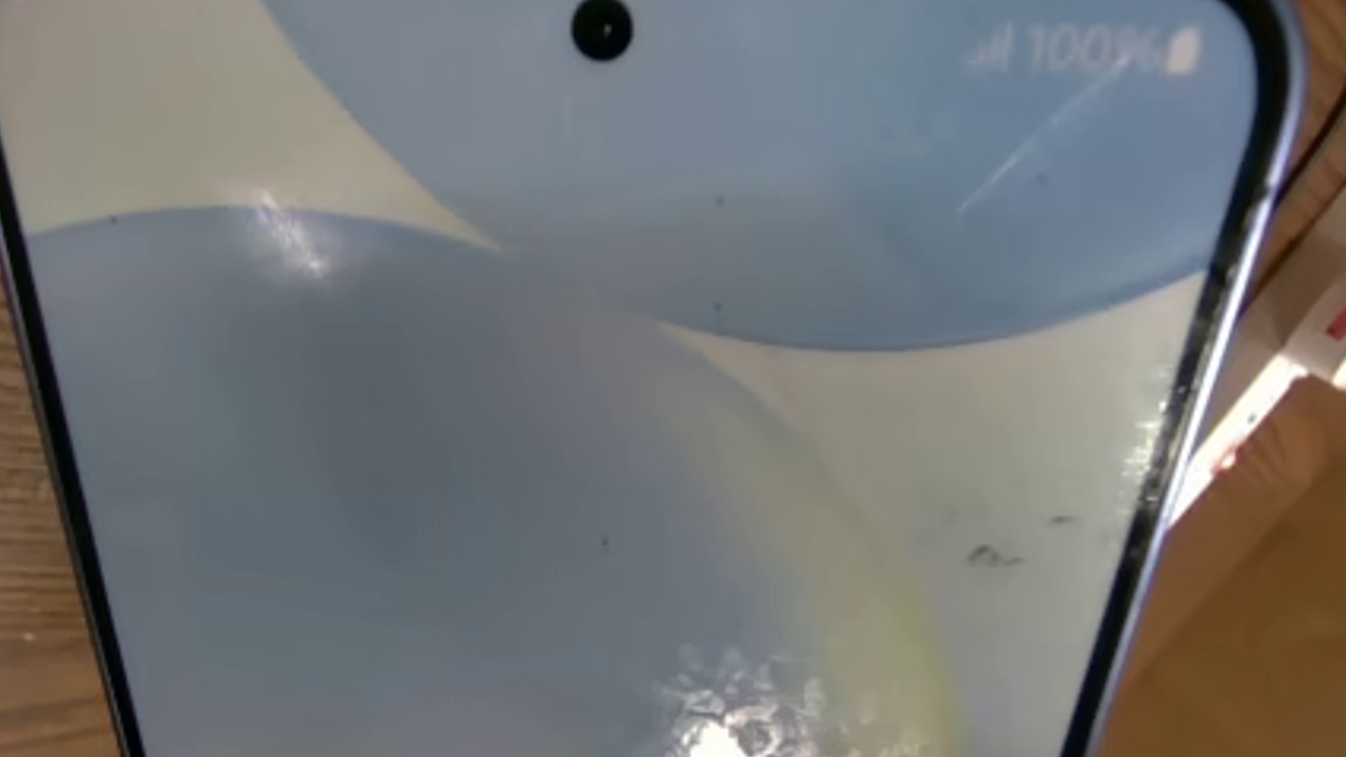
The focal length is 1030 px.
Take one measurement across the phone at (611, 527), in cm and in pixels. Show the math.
Real size ≈ 7.5 cm
Edges: (71, 527), (1157, 527)
Apparent size = 1157 - 71 = 1086 px
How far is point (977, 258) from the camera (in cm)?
6.0
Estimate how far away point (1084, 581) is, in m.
0.069
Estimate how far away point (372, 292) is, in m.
0.065
